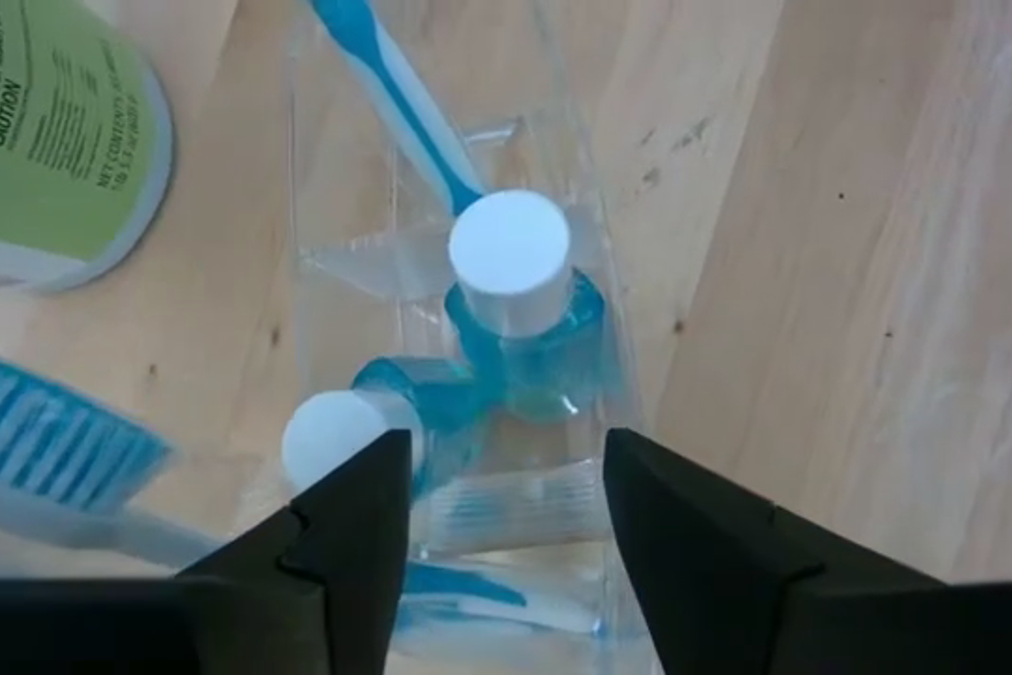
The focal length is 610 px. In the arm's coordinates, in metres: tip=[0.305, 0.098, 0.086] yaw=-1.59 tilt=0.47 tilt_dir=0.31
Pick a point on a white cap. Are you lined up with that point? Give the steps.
White cap: at (508, 242)
Going straight down, the gripper lands at: (525, 427)
Error right in the picture ≈ 0.001 m
Error up in the picture ≈ 0.038 m
Picture right, in the arm's axes = (cos(yaw), sin(yaw)) = (cos(-1.59), sin(-1.59)) = (-0.019, -1.000)
Picture up, in the arm's axes = (-sin(yaw), cos(yaw)) = (1.000, -0.019)
Move = error right × picture right + error up × picture up = 0.001 × (-0.019, -1.000) + 0.038 × (1.000, -0.019) = (0.038, -0.002) m
Goal = tip + move = (0.305, 0.098) + (0.038, -0.002) = (0.343, 0.096) m
Length of the move = √(0.038² + (-0.002)²) = 0.038 m
Lined up (within 0.02 m)? 0.038 ≥ 0.02, so no
